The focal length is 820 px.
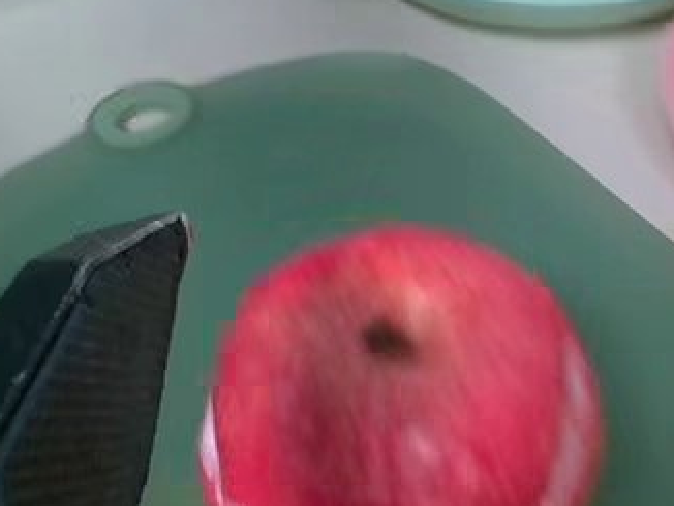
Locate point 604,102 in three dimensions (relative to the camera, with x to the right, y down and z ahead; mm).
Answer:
(90, -50, 265)

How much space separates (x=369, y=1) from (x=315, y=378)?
218mm

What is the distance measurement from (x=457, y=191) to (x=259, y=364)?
120 mm

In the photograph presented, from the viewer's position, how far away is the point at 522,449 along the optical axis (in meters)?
0.130

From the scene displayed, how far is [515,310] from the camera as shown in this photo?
14.1 centimetres

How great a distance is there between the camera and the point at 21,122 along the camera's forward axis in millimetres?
290

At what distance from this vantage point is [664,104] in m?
0.245

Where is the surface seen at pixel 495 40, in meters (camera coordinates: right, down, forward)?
(0.059, -0.079, 0.295)

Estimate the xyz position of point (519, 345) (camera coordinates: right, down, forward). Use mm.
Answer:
(31, 15, 136)

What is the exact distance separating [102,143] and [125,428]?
209 millimetres

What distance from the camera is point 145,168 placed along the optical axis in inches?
10.45

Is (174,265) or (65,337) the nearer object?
(65,337)

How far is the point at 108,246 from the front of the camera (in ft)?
0.266

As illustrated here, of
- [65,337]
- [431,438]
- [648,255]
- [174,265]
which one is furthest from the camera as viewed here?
[648,255]

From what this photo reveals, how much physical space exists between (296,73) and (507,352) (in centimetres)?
18.1

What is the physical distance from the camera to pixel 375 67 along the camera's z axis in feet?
0.950

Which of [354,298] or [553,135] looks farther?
[553,135]

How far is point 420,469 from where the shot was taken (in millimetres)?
128

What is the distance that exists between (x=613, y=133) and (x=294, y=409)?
0.545 feet

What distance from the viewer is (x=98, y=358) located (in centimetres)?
7.5

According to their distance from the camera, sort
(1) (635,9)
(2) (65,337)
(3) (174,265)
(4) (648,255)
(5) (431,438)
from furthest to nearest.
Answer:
(1) (635,9) > (4) (648,255) > (5) (431,438) > (3) (174,265) > (2) (65,337)

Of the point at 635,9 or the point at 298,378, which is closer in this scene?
the point at 298,378

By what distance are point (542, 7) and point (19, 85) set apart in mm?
194
